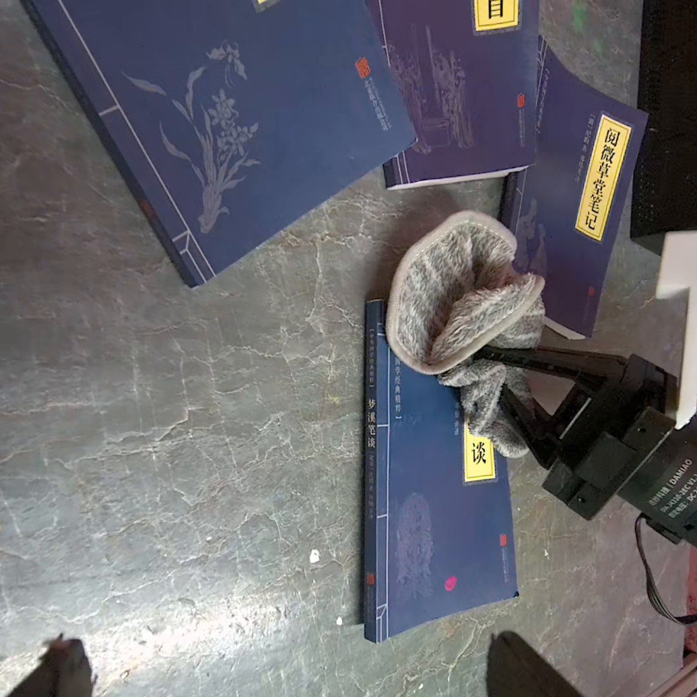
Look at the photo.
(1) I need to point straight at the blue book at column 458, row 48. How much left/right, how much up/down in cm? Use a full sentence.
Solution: The lateral and vertical move bringing the gripper in line with the blue book at column 458, row 48 is 10.7 cm right and 14.5 cm up.
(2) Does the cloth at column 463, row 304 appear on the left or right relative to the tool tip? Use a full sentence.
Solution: To line up with the cloth, the gripper must shift right.
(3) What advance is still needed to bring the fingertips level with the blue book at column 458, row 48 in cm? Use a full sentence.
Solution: Measured along the approach axis, the fingertips are short of the blue book at column 458, row 48 by 28.5 cm.
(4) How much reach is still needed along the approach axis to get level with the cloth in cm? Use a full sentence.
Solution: For the fingertips to be even with the cloth, the arm must advance 18.7 cm.
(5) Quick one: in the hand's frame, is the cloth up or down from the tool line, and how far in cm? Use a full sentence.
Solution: According to the wrist camera, the cloth sits relative to the claw's center line at 1.9 cm up.
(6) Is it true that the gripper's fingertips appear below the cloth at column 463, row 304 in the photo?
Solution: Yes.
